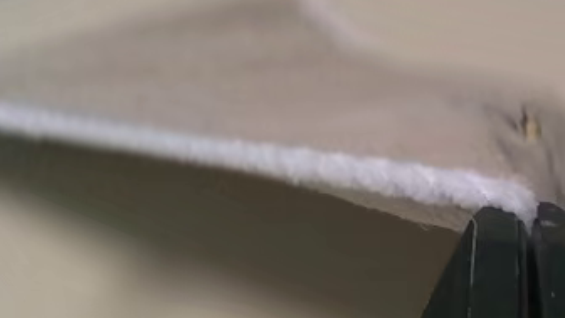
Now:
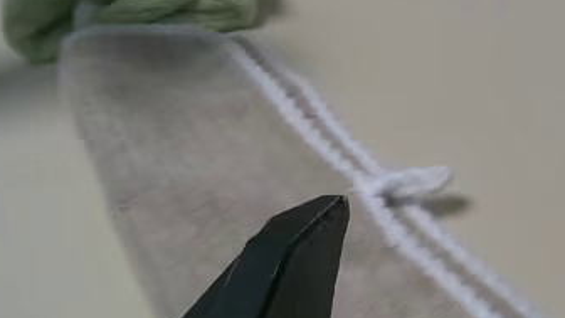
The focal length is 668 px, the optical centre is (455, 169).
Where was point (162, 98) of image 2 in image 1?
out of view
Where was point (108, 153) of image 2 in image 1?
out of view
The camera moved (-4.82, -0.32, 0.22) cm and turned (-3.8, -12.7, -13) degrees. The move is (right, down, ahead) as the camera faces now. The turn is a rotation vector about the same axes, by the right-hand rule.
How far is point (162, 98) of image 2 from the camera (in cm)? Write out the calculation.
Same point in image 1: out of view, so can't triangulate
Depth by eye: about 39.8 cm
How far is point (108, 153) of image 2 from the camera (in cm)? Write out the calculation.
Same point in image 1: out of view, so can't triangulate
Depth by eye: about 35.4 cm
